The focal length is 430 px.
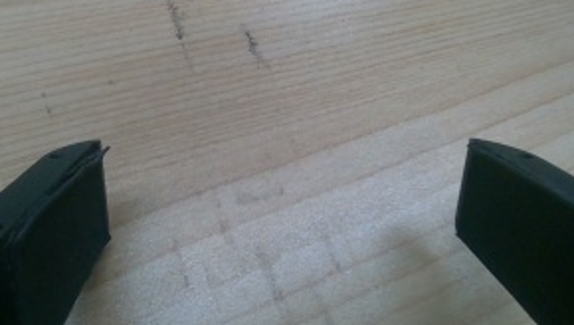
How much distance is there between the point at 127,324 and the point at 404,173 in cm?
8.0

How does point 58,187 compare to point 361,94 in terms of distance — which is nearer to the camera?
point 58,187

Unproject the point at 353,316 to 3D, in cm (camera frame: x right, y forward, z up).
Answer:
(1.5, 10.3, -3.5)

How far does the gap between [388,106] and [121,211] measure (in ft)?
0.269

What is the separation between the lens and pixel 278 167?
0.117 meters

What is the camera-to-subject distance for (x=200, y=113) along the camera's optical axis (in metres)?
0.121

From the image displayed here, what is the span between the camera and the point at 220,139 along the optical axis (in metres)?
0.118

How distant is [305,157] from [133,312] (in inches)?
2.29

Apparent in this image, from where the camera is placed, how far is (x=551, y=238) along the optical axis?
0.075 meters

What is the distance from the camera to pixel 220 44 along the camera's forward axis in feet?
0.437

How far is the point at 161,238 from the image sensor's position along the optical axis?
0.103m

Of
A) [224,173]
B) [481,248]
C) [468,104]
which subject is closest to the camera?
[481,248]

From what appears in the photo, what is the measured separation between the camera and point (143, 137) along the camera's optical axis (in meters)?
0.114

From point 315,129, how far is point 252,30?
0.134 ft

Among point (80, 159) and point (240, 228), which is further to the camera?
point (240, 228)

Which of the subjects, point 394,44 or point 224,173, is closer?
point 224,173

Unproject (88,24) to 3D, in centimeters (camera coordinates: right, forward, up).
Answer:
(-6.4, 12.9, 4.4)

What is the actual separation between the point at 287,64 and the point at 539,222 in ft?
0.265

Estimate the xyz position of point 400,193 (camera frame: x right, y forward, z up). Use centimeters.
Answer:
(3.0, 11.9, -0.8)

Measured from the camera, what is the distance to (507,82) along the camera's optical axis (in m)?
0.144

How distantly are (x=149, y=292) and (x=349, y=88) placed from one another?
0.081m

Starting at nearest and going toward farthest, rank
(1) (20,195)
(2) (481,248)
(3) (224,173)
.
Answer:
(1) (20,195) < (2) (481,248) < (3) (224,173)

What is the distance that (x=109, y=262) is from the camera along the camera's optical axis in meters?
0.098
